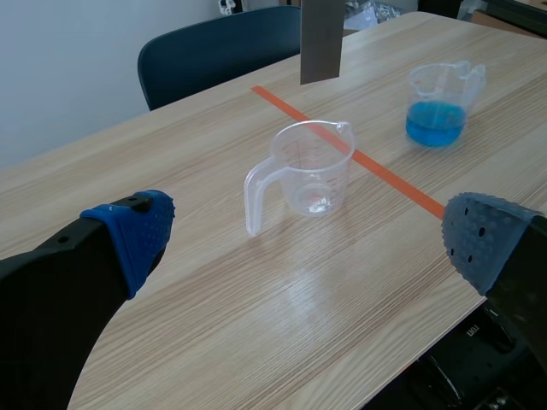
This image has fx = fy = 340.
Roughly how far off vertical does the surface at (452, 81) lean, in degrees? Roughly 20 degrees.
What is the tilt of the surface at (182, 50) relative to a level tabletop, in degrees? Roughly 63 degrees.
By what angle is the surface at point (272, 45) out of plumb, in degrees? Roughly 30 degrees.
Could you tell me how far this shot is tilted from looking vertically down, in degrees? Roughly 45 degrees.
